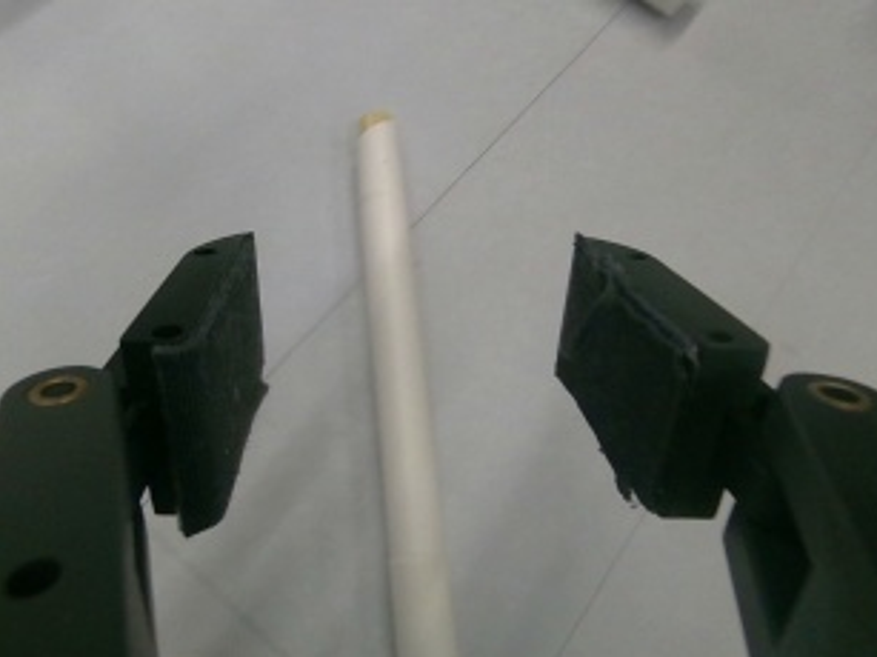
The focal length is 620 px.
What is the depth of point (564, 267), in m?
0.171
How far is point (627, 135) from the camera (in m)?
0.190
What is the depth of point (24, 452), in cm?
6.5
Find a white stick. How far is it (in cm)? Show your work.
Pixel: (398, 387)
Endpoints: (376, 402), (427, 397)
Size in the image = √((427 - 376)² + (402 - 397)²) = 51 px
Actual size ≈ 1.2 cm
Distance = focal length · actual size / size in the image = 620 · 1.2 / 51 = 14.6 cm
